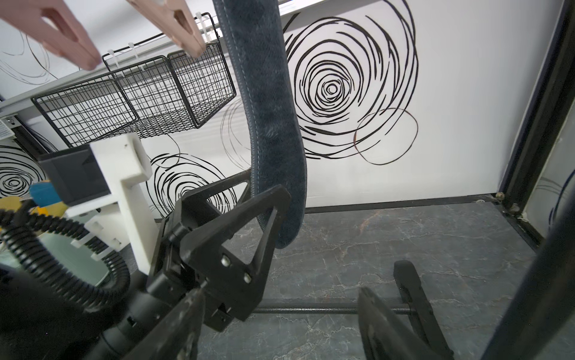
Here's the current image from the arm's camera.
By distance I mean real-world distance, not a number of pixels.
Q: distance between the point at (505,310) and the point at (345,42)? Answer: 428 mm
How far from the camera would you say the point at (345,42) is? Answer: 352 mm
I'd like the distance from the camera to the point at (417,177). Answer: 444 mm
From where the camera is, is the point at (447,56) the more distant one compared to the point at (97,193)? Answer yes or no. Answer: yes
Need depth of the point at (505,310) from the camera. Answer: 255 mm
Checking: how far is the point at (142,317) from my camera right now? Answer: 139 mm
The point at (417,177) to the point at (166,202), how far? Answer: 722 mm
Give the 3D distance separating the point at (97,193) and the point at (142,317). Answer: 85 mm
